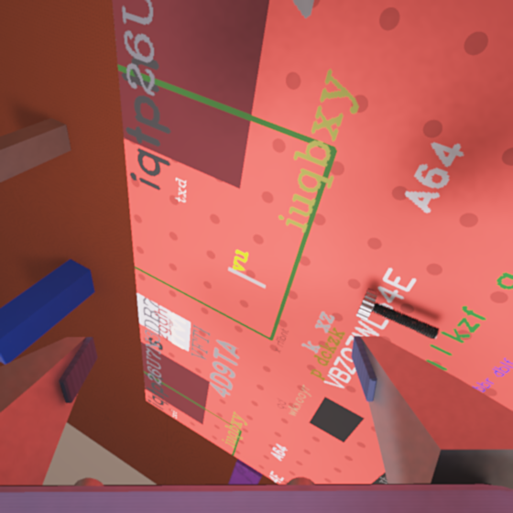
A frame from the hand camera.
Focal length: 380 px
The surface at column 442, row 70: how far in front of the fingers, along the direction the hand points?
The along-axis distance from the fingertips to the surface at column 442, row 70 works out to 3.9 cm.
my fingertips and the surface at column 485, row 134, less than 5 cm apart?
no
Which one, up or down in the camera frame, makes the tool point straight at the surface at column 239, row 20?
In my own camera frame, to point at the surface at column 239, row 20 I have to go up.
